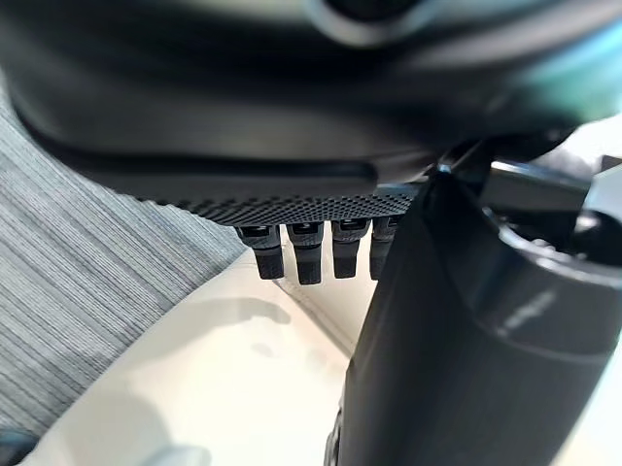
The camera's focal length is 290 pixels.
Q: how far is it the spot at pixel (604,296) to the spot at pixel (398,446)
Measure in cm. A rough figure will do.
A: 5 centimetres.
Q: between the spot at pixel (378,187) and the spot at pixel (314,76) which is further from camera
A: The spot at pixel (378,187).
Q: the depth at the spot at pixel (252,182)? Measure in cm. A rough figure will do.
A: 6 centimetres.
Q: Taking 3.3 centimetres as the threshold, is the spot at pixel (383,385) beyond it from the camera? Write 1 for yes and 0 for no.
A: 1
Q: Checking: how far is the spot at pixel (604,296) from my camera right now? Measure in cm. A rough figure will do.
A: 4 centimetres.
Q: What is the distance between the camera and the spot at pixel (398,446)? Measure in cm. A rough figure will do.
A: 6 centimetres.
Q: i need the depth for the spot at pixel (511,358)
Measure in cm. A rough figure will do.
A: 5 centimetres.
